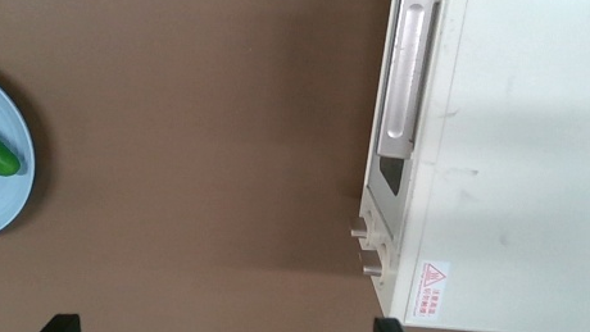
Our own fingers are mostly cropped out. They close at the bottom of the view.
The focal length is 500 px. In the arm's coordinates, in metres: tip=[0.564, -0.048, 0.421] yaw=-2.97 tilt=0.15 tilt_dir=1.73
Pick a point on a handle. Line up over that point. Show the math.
Handle: pixel (405, 85)
Where the gripper would land: (260, 94)
Gap right in the image ≈ 0.113 m
Gap up in the image ≈ 0.035 m
Image right, in the arm's axes = (cos(yaw), sin(yaw)) = (cos(-2.97), sin(-2.97)) = (-0.985, -0.171)
Image up, in the arm's axes = (-sin(yaw), cos(yaw)) = (0.171, -0.985)
Move = gap right × image right + gap up × image up = 0.113 × (-0.985, -0.171) + 0.035 × (0.171, -0.985) = (-0.105, -0.054) m
New position = tip + move = (0.564, -0.048) + (-0.105, -0.054) = (0.459, -0.102) m
Length of the move = √((-0.105)² + (-0.054)²) = 0.118 m
Lined up before moving (within 0.02 m)? 0.118 ≥ 0.02, so no
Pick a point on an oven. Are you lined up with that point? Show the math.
Oven: pixel (544, 96)
Where the gripper would land: (260, 94)
Gap right in the image ≈ 0.207 m
Gap up in the image ≈ 0.028 m
Image right, in the arm's axes = (cos(yaw), sin(yaw)) = (cos(-2.97), sin(-2.97)) = (-0.985, -0.171)
Image up, in the arm's axes = (-sin(yaw), cos(yaw)) = (0.171, -0.985)
Move = gap right × image right + gap up × image up = 0.207 × (-0.985, -0.171) + 0.028 × (0.171, -0.985) = (-0.199, -0.063) m
New position = tip + move = (0.564, -0.048) + (-0.199, -0.063) = (0.365, -0.111) m
Length of the move = √((-0.199)² + (-0.063)²) = 0.209 m
Lined up (within 0.02 m)? 0.209 ≥ 0.02, so no
